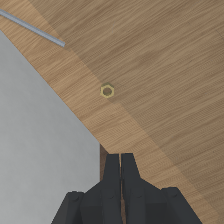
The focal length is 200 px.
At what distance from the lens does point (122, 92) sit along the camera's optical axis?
25.0cm

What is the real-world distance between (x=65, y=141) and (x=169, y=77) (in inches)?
23.03

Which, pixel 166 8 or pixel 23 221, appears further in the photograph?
pixel 23 221

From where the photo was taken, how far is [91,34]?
213mm

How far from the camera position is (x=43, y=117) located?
2.310 ft

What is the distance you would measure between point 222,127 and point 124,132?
145 mm

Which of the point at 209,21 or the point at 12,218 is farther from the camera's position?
the point at 12,218

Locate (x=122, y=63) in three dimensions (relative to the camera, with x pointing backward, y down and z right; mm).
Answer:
(-230, -56, 12)

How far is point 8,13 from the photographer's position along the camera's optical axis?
0.196m

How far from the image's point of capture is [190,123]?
0.922 ft

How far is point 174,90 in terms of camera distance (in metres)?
0.252

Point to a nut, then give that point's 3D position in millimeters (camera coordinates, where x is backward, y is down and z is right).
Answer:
(108, 94), at (-245, -22, -4)

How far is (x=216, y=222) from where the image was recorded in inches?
16.56

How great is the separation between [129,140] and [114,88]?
8.7 centimetres

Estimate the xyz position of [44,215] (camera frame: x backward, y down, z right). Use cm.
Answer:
(-49.3, 25.3, -16.5)

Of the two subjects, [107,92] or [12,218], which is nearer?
[107,92]

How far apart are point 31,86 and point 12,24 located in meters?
0.565

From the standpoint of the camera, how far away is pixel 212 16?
209mm
